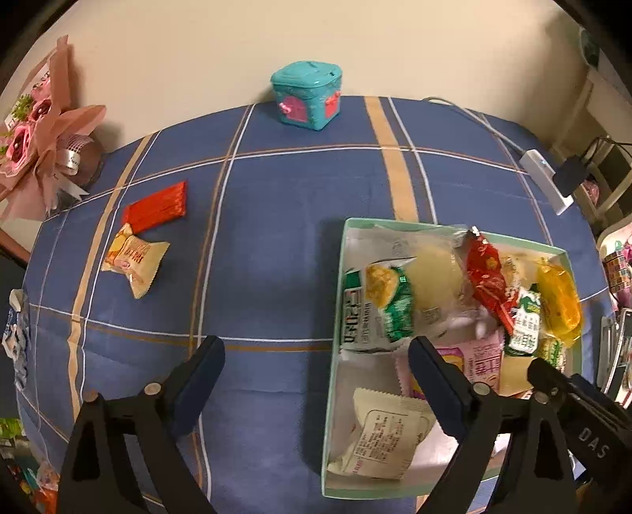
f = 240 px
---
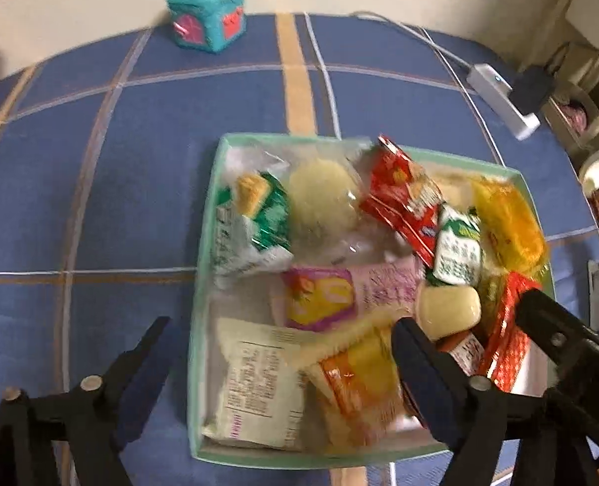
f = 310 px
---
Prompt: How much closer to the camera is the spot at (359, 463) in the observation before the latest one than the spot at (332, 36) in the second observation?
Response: 20.8 cm

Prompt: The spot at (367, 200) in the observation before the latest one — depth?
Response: approx. 24.7 cm

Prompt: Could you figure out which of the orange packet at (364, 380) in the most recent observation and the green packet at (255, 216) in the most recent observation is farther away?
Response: the green packet

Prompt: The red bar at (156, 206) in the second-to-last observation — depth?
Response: approx. 25.9 cm

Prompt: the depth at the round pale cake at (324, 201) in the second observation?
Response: approx. 20.1 cm

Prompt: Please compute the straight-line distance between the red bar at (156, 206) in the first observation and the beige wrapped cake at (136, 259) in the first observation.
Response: approx. 9.5 cm

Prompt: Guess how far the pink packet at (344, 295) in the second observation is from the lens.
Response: approx. 17.8 cm

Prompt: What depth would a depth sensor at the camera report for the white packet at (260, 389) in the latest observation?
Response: approx. 16.1 cm

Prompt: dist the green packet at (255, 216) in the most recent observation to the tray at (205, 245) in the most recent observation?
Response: approx. 4.3 cm

